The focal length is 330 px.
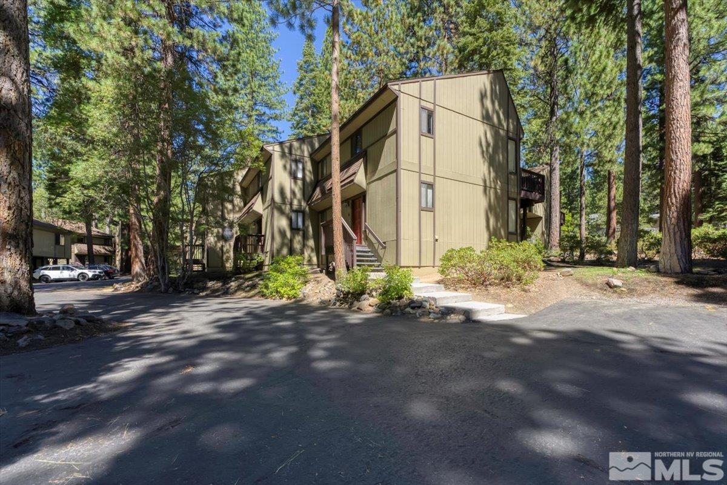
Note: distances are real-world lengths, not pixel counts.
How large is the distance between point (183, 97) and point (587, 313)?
45.5 ft

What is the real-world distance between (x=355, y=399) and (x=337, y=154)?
8.95 metres

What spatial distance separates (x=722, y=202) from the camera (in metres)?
18.5

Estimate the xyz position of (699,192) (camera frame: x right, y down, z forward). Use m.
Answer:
(20.22, -3.03, 19.73)

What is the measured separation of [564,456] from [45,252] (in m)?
47.0

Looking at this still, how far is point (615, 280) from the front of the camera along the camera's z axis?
8.16 m

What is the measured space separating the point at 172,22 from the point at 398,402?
17.1m

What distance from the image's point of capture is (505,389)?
3.12 meters

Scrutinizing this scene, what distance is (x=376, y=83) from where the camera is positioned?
21.3m

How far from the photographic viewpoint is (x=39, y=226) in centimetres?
3188

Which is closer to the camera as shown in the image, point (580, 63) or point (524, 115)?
point (580, 63)

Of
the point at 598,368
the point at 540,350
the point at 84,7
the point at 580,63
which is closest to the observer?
the point at 598,368

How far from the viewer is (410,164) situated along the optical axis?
11859 mm

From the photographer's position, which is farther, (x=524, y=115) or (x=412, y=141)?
(x=524, y=115)

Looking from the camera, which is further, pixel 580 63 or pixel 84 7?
pixel 580 63

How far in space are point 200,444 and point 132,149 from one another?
43.1 feet

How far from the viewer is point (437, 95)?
41.8ft

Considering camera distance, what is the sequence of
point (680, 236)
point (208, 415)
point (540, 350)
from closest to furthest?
1. point (208, 415)
2. point (540, 350)
3. point (680, 236)

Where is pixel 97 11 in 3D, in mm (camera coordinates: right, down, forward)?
(-9206, -7980, 11336)

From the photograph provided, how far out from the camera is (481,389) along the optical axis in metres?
3.15

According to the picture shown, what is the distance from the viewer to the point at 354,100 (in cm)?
2119

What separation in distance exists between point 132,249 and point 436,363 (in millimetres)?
17455

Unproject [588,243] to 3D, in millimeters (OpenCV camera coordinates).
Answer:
(11187, 30, 16297)
